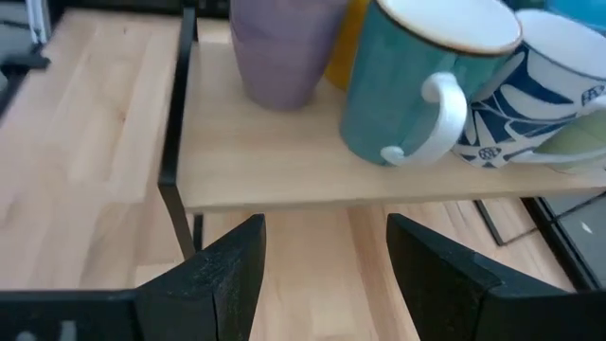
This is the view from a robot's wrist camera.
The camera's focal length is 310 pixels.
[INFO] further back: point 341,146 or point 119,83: point 119,83
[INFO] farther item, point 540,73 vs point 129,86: point 129,86
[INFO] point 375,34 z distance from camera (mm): 189
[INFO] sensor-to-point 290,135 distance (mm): 267
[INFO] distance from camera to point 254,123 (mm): 268
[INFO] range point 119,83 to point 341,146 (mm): 395
